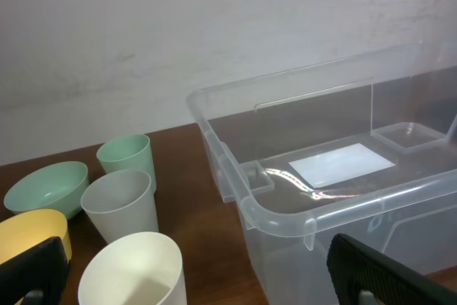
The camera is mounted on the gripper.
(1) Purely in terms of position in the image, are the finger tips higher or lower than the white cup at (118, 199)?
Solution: Lower.
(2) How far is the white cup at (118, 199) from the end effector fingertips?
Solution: Approx. 25.7 centimetres.
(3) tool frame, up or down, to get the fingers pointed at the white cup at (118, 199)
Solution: Down.
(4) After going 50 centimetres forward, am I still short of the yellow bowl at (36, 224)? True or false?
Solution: False.
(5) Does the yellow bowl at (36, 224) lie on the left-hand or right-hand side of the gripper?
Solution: Left.
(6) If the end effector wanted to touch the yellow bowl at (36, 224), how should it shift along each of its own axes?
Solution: Left by 20.5 centimetres, down by 15.8 centimetres and forward by 19.5 centimetres.
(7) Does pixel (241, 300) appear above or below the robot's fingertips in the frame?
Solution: Below.
